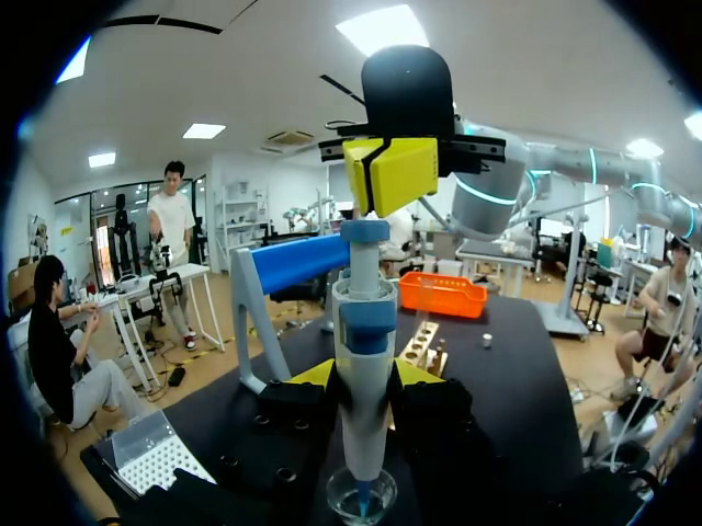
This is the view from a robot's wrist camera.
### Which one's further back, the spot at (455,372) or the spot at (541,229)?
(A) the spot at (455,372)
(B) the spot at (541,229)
B

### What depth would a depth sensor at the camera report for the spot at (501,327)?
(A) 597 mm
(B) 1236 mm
A

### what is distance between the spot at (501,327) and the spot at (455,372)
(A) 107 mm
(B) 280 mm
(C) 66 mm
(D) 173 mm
B

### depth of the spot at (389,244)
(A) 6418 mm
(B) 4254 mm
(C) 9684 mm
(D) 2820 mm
D

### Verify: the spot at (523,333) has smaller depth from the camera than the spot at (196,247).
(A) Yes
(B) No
A

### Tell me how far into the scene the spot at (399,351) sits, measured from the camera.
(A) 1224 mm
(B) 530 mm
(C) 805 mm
B

